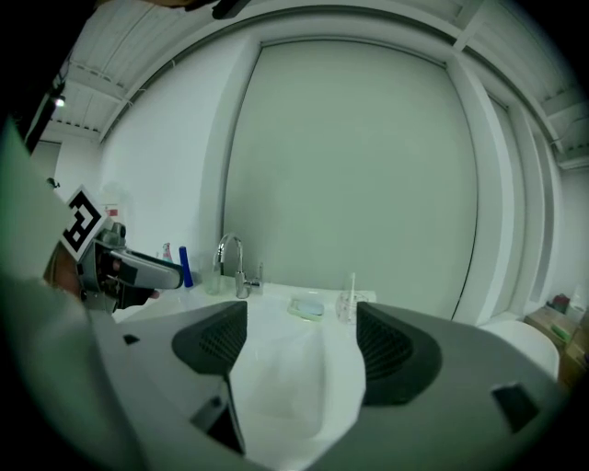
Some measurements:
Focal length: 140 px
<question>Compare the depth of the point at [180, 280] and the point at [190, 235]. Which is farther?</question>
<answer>The point at [190, 235]</answer>
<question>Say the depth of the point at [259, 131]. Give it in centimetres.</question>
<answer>Approximately 64.5 cm</answer>
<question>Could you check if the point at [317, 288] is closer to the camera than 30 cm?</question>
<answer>No</answer>
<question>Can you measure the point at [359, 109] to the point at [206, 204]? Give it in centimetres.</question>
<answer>Approximately 92.3 cm</answer>
